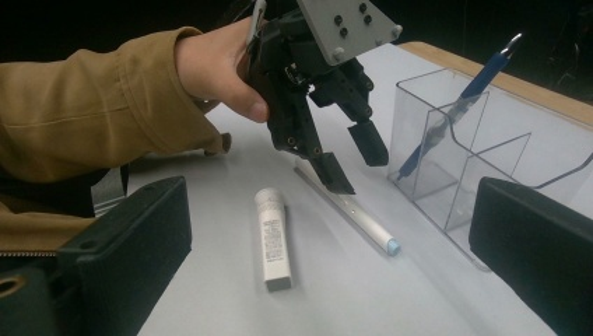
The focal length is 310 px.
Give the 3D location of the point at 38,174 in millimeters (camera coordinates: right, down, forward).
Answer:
(-262, 7, 307)

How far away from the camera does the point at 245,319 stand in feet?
0.694

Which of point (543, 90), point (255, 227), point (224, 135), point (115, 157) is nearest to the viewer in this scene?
point (255, 227)

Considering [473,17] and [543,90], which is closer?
[543,90]

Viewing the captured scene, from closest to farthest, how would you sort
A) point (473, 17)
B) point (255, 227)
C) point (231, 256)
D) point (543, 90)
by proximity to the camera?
point (231, 256), point (255, 227), point (543, 90), point (473, 17)

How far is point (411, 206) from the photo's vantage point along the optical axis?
280mm

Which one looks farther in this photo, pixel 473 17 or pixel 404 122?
pixel 473 17

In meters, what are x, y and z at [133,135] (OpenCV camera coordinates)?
(-0.153, -0.031, 0.285)

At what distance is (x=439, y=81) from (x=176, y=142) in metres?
0.248

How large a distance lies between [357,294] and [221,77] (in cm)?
18.9

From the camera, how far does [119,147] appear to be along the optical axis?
0.951 feet

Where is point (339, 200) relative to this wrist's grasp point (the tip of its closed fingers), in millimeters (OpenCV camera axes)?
(30, 24, 166)

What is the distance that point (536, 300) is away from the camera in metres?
0.071

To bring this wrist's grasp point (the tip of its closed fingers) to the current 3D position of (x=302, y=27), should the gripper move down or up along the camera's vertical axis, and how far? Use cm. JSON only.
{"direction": "up", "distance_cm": 8.9}

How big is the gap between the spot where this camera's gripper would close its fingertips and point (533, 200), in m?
0.063

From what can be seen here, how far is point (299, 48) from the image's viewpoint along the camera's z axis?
0.629 ft

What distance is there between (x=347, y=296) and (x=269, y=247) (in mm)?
67

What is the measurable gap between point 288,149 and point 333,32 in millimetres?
87

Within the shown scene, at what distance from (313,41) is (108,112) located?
0.663 feet

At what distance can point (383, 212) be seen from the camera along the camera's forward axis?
0.912 feet

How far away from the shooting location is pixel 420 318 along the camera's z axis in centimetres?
20.2

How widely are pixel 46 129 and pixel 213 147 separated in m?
0.148

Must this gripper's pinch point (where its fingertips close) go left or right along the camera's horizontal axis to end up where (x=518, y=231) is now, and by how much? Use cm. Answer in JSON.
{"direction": "right", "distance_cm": 4.6}

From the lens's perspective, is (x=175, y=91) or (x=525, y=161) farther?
(x=175, y=91)

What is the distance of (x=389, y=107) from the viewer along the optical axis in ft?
1.403

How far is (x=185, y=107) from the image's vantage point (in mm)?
267

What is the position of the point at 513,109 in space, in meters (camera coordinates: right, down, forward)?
(0.160, -0.043, 0.222)
